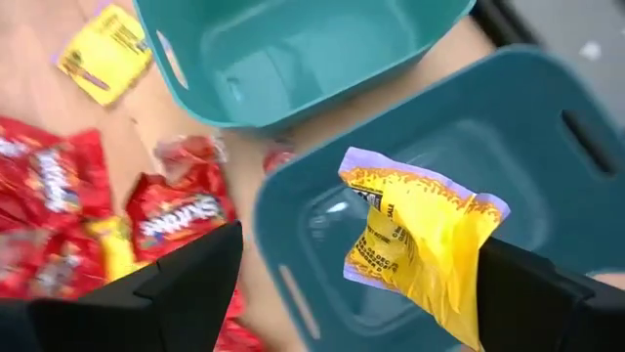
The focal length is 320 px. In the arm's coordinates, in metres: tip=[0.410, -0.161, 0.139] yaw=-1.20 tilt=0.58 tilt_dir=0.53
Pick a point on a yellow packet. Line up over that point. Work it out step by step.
Yellow packet: pixel (421, 235)
Spot straight below the gripper: (347, 241)
Offset right in the image ≈ 0.022 m
Offset up in the image ≈ -0.002 m
Image right, in the arm's axes = (cos(yaw), sin(yaw)) = (cos(-1.20), sin(-1.20)) = (0.362, -0.932)
Image up, in the arm's axes = (-sin(yaw), cos(yaw)) = (0.932, 0.362)
Move = offset right · image right + offset up · image up = 0.022 · (0.362, -0.932) + (-0.002) · (0.932, 0.362) = (0.006, -0.021) m
Target = tip + move = (0.410, -0.161) + (0.006, -0.021) = (0.416, -0.182) m
Distance to move = √(0.006² + (-0.021)²) = 0.022 m
Lined up already (within 0.02 m)? 0.022 ≥ 0.02, so no
